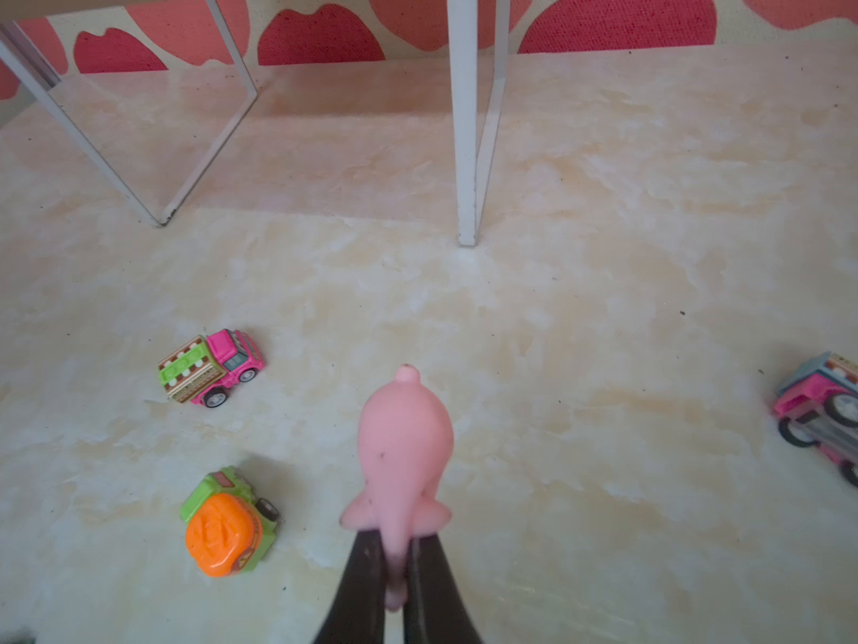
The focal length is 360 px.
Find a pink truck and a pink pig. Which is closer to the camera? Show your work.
Pink truck: pixel (219, 360), depth ≈ 21.3 cm
Pink pig: pixel (405, 434), depth ≈ 8.7 cm
Comparison: 8.7 < 21.3
Closer to the camera: pink pig
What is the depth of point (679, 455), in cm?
17.3
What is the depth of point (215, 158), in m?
0.380
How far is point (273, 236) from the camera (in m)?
0.301
